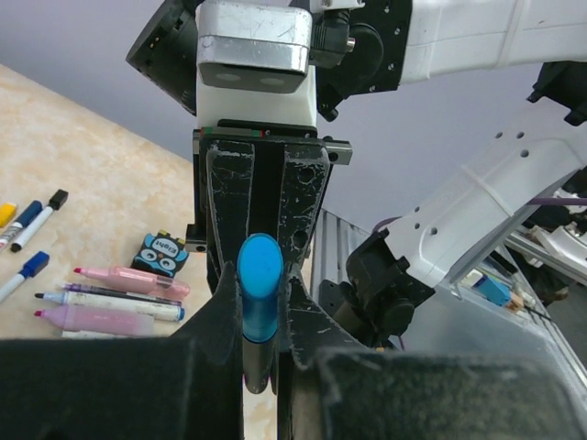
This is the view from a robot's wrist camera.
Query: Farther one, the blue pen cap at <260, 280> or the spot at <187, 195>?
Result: spot at <187, 195>
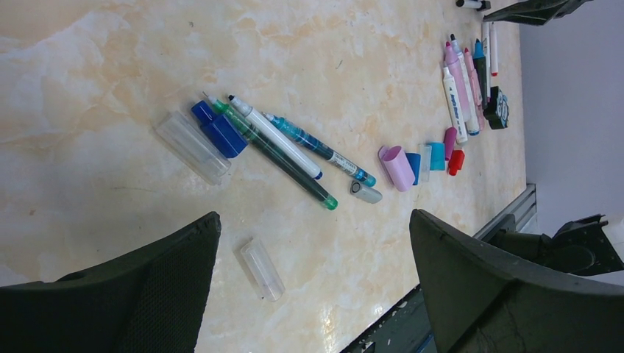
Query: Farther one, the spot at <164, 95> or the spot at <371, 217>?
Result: spot at <371, 217>
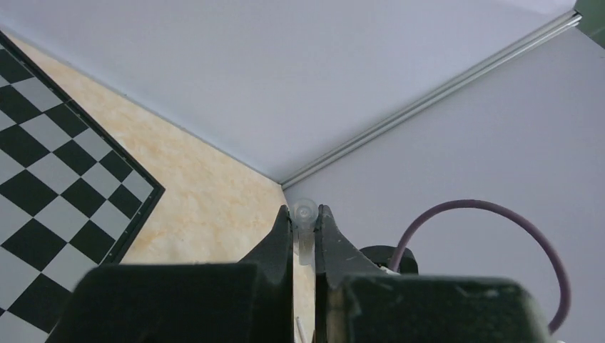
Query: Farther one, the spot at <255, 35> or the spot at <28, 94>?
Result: spot at <255, 35>
